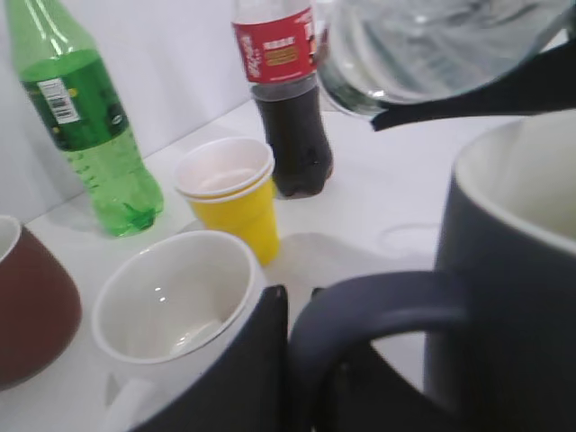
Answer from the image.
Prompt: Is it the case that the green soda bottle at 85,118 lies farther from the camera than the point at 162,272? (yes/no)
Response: yes

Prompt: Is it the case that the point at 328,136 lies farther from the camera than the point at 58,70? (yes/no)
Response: yes

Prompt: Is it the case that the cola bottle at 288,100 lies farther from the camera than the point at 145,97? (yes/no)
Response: no

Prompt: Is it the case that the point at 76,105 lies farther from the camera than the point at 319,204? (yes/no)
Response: no

